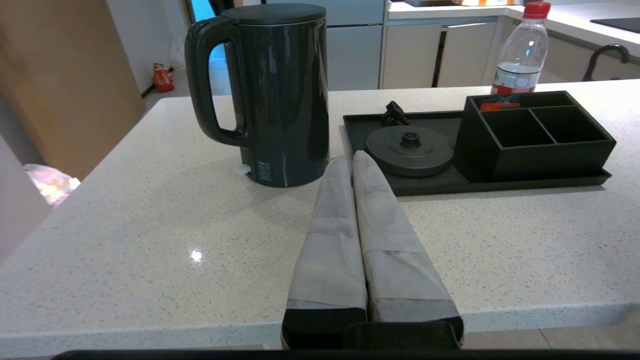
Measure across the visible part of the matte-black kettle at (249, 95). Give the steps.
True size ≈ 17.2 cm
Edge pixels: (191, 97), (327, 94)
Size in pixels = √((327 − 191)² + (97 − 94)²) = 136 px
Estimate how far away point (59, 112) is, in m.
1.781
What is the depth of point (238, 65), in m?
0.389
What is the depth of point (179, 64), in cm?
384.1
